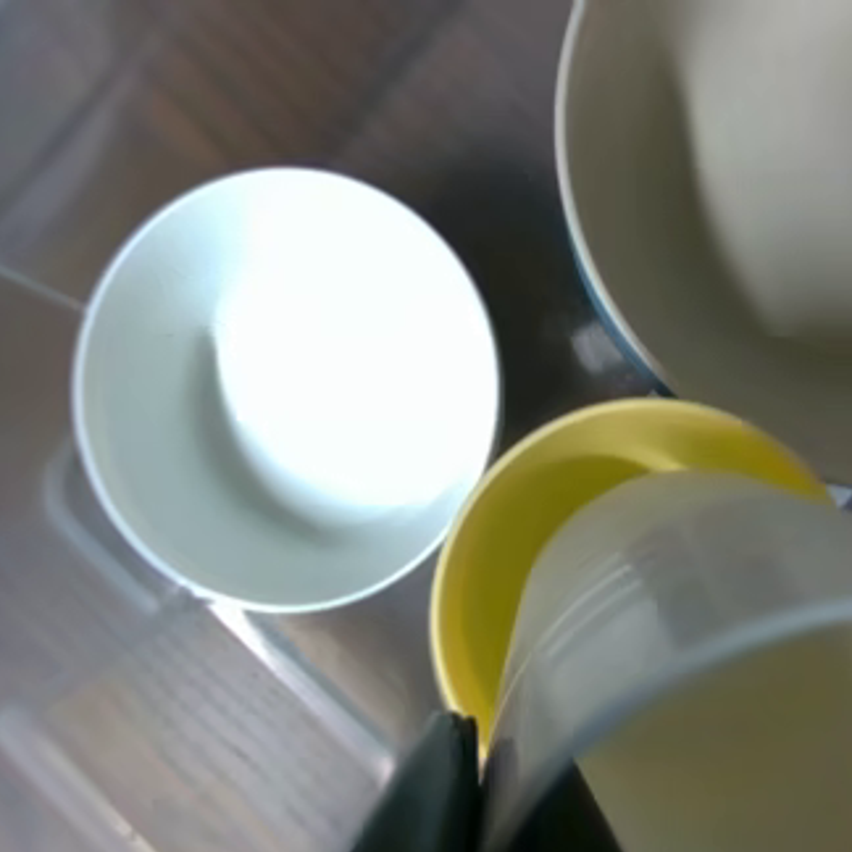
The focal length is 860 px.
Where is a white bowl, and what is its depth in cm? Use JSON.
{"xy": [287, 377], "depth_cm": 27.8}
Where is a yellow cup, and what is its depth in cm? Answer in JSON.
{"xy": [614, 443], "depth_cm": 16.7}
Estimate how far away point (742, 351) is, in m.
0.25
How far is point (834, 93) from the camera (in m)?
0.25
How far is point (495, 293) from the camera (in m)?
0.29
